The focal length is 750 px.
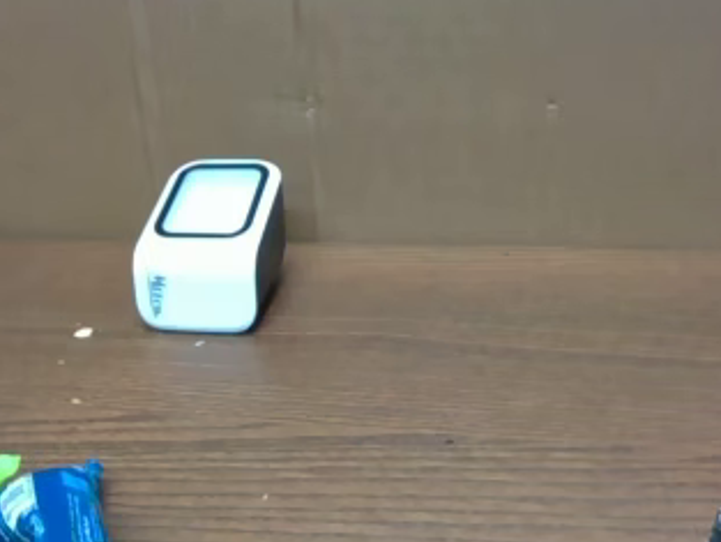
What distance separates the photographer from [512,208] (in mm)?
619

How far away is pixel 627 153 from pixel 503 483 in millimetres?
316

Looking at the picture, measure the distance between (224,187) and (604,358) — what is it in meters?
0.290

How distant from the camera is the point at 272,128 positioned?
62.9cm

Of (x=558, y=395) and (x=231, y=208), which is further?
(x=231, y=208)

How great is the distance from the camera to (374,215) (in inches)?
25.40

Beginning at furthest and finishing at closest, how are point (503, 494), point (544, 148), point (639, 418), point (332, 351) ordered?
point (544, 148) → point (332, 351) → point (639, 418) → point (503, 494)

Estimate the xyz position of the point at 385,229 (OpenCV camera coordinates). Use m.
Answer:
(0.022, -0.036, 0.649)

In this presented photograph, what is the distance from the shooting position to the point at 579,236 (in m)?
0.618

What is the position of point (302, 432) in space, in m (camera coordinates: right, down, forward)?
(-0.032, 0.090, 0.418)

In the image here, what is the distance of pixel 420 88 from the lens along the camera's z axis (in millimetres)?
592

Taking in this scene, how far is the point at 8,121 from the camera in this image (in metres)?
0.673

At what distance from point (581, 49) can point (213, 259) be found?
0.310 metres

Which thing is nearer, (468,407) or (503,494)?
(503,494)

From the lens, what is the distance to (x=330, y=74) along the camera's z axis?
1.971ft

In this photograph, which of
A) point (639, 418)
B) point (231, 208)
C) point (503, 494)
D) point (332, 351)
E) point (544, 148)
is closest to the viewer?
point (503, 494)

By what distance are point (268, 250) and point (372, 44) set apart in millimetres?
185

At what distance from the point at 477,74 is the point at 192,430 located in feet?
1.123

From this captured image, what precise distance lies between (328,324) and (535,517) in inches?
8.67

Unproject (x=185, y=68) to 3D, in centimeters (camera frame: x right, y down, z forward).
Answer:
(-14.7, -16.9, 62.1)

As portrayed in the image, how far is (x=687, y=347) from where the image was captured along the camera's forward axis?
476mm

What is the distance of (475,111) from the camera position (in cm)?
59.1

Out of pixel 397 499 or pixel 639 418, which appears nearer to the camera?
pixel 397 499
